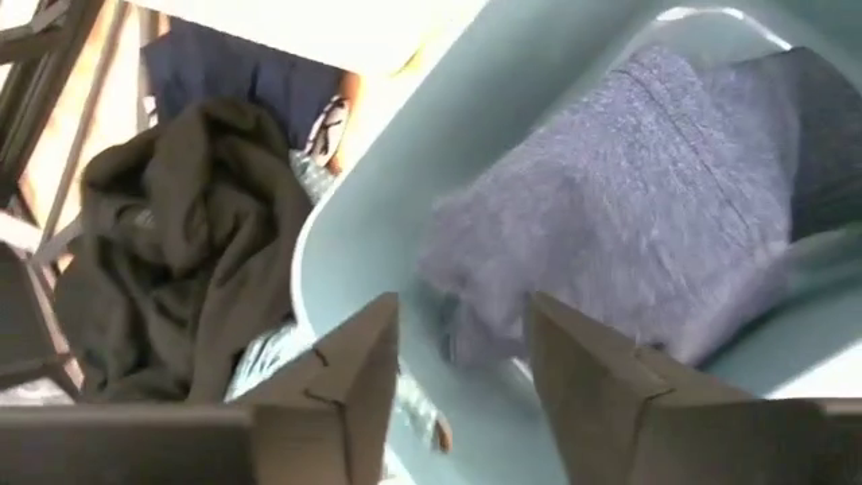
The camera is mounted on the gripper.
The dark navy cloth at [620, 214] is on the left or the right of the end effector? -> right
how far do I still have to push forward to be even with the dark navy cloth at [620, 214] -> 67 mm
